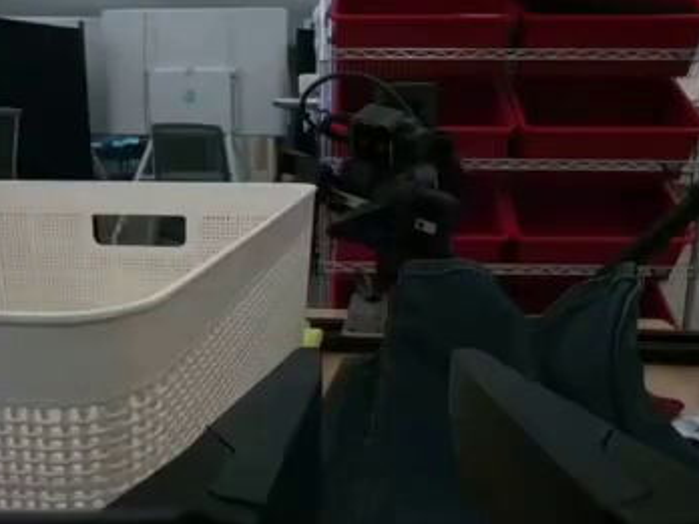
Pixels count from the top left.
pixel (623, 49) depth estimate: 2.03m.
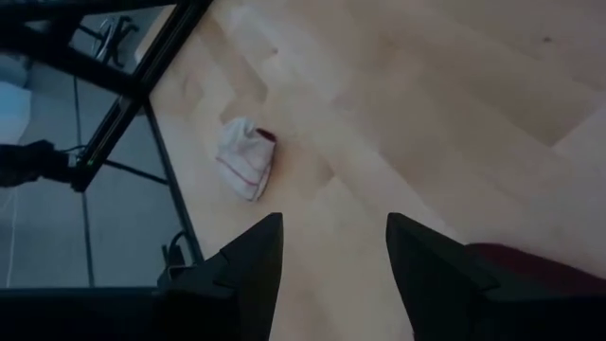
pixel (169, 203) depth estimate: 0.47m.
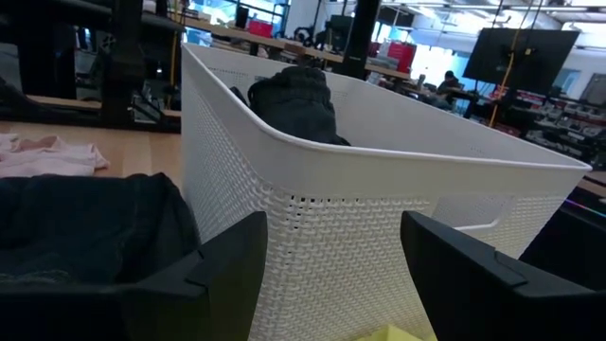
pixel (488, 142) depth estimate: 0.33m.
